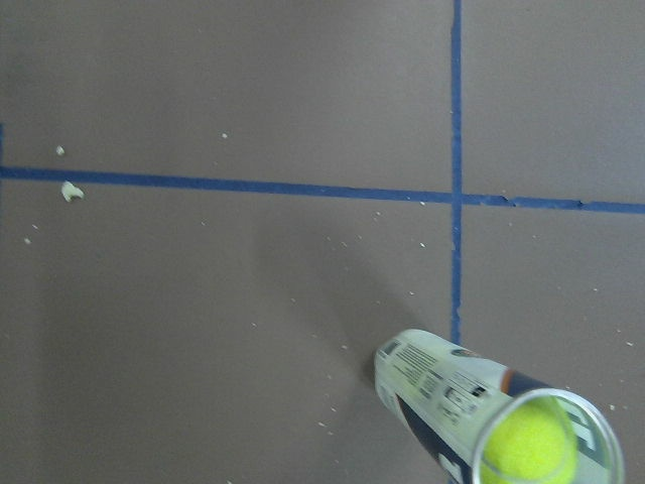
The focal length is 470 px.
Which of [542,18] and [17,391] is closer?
[17,391]

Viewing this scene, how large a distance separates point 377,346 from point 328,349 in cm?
4.5

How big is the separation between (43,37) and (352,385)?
0.399 metres

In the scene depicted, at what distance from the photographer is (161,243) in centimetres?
40.1

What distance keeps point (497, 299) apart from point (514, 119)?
173mm

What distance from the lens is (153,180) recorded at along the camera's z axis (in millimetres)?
401

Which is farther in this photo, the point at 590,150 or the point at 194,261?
the point at 590,150

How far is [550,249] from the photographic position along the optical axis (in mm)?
450

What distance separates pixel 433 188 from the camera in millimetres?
435

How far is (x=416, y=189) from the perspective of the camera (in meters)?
0.433

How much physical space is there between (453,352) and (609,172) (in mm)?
278

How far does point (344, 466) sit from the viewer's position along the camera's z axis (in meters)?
0.419

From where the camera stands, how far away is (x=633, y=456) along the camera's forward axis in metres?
0.458

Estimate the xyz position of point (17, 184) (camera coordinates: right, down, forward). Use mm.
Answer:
(-253, -50, 386)

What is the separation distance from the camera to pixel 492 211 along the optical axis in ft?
1.453

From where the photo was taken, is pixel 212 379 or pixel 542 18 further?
pixel 542 18

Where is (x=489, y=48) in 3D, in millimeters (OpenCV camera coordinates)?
(159, -186, 446)

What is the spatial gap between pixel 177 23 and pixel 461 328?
373mm

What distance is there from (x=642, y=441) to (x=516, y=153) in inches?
12.23

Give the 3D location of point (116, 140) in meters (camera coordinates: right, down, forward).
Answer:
(-0.175, -0.088, 0.397)

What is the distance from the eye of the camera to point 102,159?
0.396 meters
